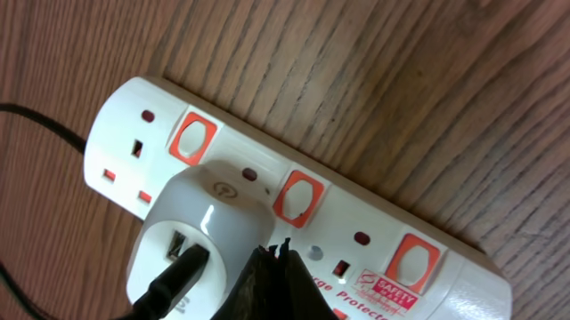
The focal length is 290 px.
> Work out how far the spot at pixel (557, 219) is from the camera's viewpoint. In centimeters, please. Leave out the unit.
12.3
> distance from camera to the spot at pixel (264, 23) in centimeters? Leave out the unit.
13.3
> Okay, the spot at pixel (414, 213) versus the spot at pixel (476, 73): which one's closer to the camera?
spot at pixel (476, 73)
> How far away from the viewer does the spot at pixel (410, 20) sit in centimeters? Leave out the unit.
11.9
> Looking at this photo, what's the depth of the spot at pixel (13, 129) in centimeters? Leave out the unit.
18.9
